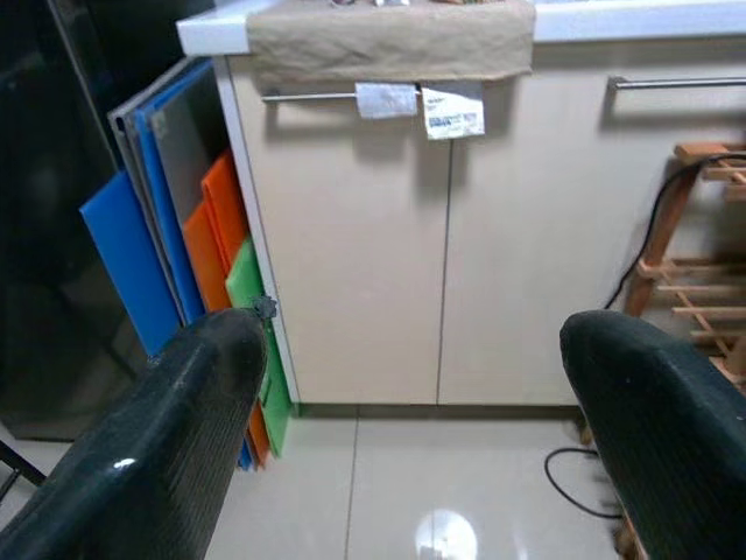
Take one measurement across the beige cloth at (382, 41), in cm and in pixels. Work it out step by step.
Actual size ≈ 32.0 cm
Opposite edges: (250, 41), (532, 41)
Apparent size = 532 - 250 = 282 px
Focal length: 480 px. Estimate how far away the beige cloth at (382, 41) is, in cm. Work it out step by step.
Depth = focal length * actual size / apparent size = 480 * 32.0 / 282 = 54.5 cm
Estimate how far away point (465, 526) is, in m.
0.832
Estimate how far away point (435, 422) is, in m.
0.968
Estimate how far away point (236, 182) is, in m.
0.725
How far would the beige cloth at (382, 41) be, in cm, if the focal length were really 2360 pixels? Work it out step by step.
Depth = focal length * actual size / apparent size = 2360 * 32.0 / 282 = 267.8 cm
